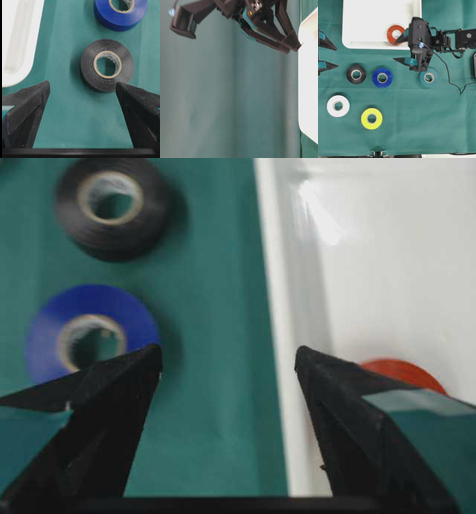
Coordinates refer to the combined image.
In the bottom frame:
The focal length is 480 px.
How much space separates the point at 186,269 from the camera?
0.309 m

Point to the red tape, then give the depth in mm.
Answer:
(401, 373), 272 mm

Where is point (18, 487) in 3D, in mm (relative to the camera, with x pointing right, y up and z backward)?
(-35, -23, -77)

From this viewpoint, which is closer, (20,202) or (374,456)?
(374,456)

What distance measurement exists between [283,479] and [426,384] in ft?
0.320

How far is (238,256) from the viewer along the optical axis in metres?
0.312

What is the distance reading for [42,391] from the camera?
0.338 ft

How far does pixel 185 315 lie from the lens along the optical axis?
11.82 inches

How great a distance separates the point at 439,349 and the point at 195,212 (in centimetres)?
17.9

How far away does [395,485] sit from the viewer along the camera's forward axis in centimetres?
8.5

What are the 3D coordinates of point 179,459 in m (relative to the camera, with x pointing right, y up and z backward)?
(-0.032, -0.067, -0.276)

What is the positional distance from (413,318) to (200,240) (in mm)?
145

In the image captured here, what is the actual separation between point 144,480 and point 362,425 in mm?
199

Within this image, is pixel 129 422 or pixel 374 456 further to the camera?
pixel 129 422

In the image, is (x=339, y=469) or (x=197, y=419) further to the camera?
(x=197, y=419)

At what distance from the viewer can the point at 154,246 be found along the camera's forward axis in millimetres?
311

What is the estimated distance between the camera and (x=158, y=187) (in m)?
0.302

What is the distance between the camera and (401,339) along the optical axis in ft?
0.985
